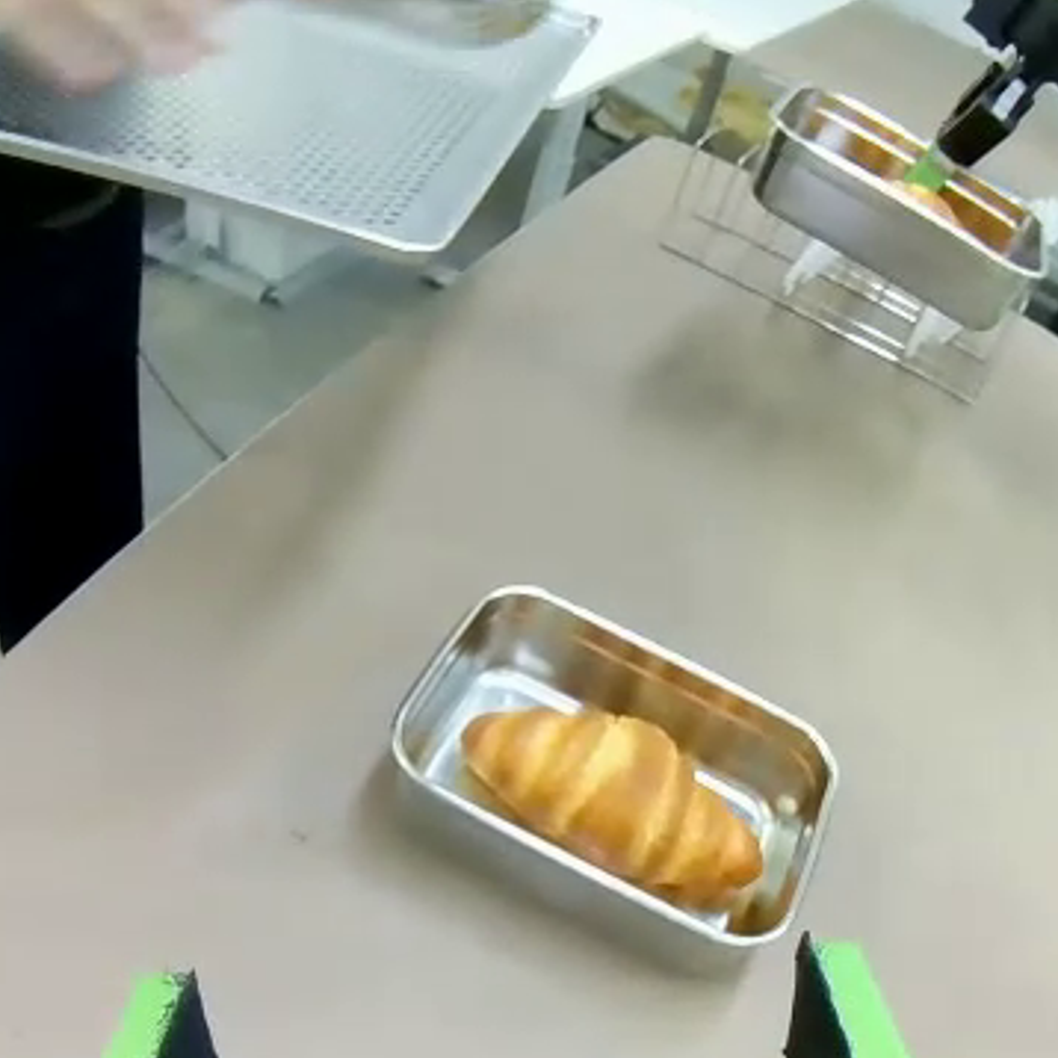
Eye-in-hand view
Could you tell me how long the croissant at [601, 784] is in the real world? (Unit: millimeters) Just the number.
143
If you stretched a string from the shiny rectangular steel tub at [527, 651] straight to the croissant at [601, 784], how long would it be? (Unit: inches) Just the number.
3.3
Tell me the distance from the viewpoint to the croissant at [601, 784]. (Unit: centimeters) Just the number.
45.6
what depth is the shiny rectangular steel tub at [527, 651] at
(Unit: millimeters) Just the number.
508
